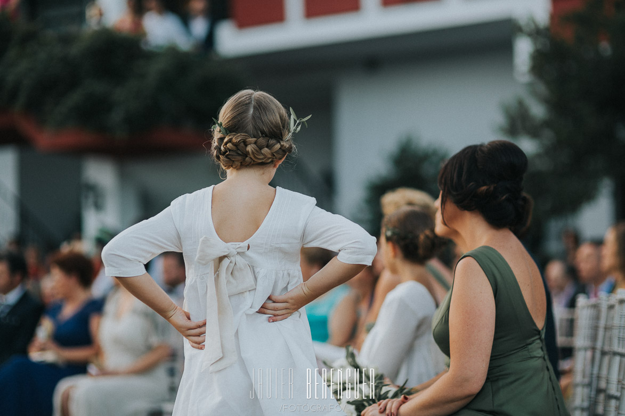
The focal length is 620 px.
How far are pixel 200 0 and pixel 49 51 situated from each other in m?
3.36

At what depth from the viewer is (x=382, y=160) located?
1313 centimetres

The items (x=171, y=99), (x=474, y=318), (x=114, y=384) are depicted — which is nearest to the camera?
(x=474, y=318)

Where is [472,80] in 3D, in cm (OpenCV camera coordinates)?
(320, -255, 1246)

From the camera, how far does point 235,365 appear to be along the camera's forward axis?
6.81ft

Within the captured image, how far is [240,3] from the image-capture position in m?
12.6

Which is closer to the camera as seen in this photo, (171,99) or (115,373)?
(115,373)

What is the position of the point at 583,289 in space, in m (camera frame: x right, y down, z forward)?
(2.72, 0.82, 6.25)

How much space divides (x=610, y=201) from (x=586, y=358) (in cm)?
889

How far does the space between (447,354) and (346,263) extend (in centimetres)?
63

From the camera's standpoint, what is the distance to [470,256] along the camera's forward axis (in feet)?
7.36

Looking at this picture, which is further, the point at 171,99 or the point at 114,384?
the point at 171,99

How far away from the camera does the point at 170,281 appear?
18.3ft

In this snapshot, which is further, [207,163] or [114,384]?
[207,163]

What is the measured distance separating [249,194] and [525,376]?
1.16 metres

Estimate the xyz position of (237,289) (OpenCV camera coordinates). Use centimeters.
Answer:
(-26, 28, 213)

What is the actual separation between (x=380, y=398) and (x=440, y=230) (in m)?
0.73

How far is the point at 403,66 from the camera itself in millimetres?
12977

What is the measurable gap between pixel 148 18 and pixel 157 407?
882 centimetres

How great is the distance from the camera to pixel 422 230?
126 inches

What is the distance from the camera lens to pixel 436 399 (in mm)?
2221

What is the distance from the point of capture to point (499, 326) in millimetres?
2201

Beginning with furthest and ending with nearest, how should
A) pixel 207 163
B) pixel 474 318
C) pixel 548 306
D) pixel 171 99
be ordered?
pixel 207 163 > pixel 171 99 > pixel 548 306 > pixel 474 318
